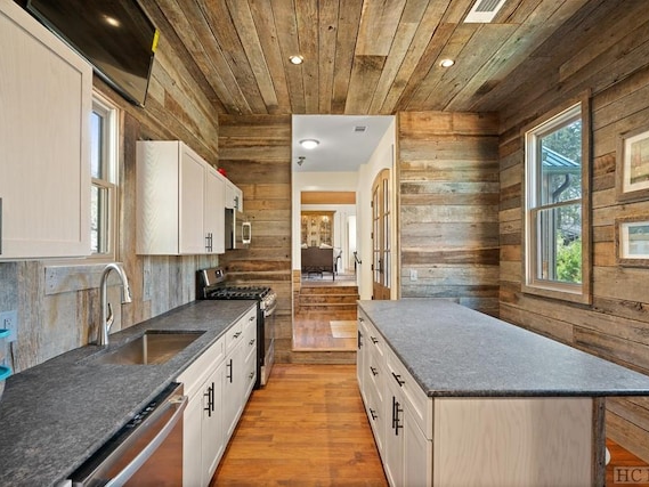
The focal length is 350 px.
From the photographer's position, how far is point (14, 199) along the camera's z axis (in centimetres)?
97

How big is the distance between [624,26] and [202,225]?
3066 mm

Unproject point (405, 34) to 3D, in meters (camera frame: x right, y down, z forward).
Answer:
(0.56, -1.45, 2.45)

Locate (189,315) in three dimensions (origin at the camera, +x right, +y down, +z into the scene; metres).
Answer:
(-0.95, 0.51, 2.49)

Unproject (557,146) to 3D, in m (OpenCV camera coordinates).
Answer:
(2.02, -0.84, 3.05)

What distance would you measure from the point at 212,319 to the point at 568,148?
3.08 meters

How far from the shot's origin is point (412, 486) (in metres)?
1.45

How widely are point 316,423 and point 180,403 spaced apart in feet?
5.40

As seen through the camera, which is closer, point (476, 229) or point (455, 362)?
point (455, 362)

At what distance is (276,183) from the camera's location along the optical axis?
3972 millimetres

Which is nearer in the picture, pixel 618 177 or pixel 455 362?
pixel 455 362

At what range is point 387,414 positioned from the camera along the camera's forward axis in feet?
6.36

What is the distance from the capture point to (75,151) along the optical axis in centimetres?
121

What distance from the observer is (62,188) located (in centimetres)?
114

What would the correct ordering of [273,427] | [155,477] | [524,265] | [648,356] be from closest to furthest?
1. [155,477]
2. [648,356]
3. [273,427]
4. [524,265]

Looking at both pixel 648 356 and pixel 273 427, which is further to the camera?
pixel 273 427

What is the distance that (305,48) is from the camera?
262 cm

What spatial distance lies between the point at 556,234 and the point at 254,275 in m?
2.98

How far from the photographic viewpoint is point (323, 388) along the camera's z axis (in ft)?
10.9

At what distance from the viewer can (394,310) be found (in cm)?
270

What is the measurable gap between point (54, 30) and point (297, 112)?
265 cm

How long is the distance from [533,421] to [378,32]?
2416 mm

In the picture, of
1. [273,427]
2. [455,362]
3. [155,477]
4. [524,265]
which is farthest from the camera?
[524,265]
